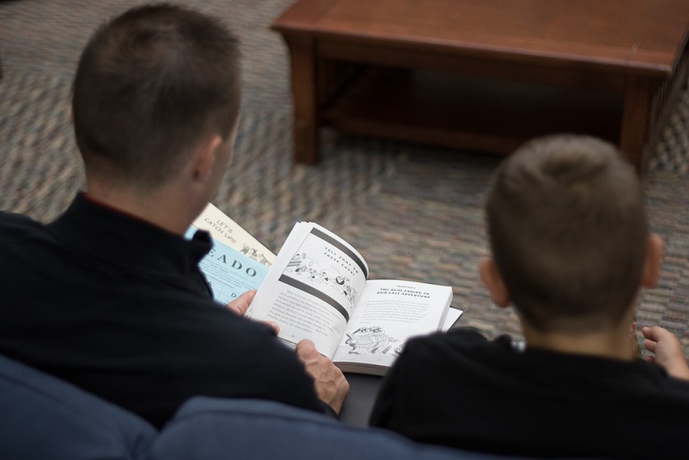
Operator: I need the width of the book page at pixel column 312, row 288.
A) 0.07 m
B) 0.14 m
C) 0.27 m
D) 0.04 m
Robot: B
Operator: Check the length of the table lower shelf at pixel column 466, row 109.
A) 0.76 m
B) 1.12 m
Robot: A
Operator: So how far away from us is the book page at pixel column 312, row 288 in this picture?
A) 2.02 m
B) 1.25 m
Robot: A
